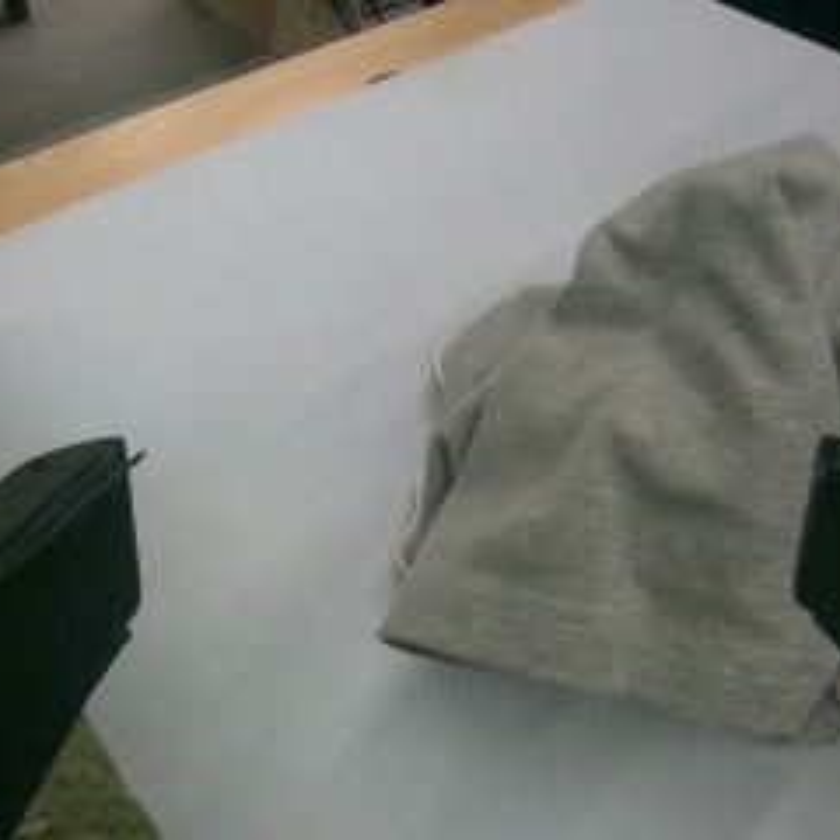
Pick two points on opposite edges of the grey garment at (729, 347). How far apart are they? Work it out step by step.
Real span ≈ 14.6 cm
Endpoints: (643, 697), (780, 143)
Apparent span = √((780 - 643)² + (697 - 143)²) = 571 px
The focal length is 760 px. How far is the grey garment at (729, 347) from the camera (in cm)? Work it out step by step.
Distance = focal length × real span / apparent span = 760 × 14.6 / 571 = 19.4 cm
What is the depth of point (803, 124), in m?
0.474
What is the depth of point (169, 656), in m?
0.255
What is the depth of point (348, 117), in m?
0.471
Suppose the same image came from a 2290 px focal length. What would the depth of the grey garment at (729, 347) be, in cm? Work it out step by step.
Distance = focal length × real span / apparent span = 2290 × 14.6 / 571 = 58.6 cm
